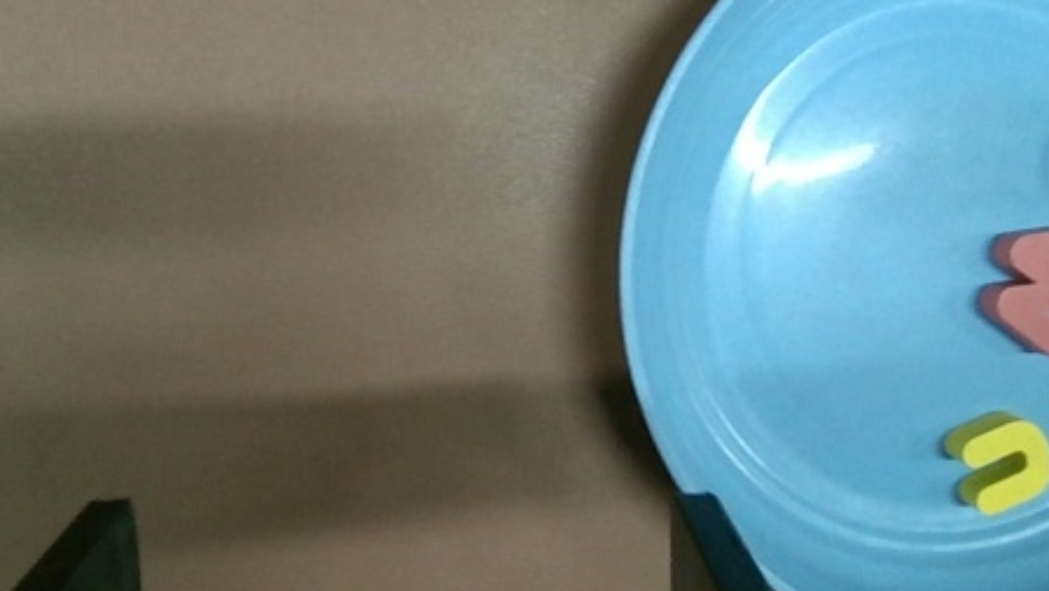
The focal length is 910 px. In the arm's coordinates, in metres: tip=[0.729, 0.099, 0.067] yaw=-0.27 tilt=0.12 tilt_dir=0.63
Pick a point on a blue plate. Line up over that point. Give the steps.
Blue plate: at (674, 220)
Where the gripper would land: (400, 406)
Offset right in the image ≈ 0.068 m
Offset up in the image ≈ 0.048 m
Image right, in the arm's axes = (cos(yaw), sin(yaw)) = (cos(-0.27), sin(-0.27)) = (0.964, -0.267)
Image up, in the arm's axes = (-sin(yaw), cos(yaw)) = (0.267, 0.964)
Move = offset right · image right + offset up · image up = 0.068 · (0.964, -0.267) + 0.048 · (0.267, 0.964) = (0.078, 0.028) m
Goal = tip + move = (0.729, 0.099) + (0.078, 0.028) = (0.807, 0.127) m
Distance to move = √(0.078² + 0.028²) = 0.083 m
Lined up before the move (within 0.02 m)? 0.083 ≥ 0.02, so no
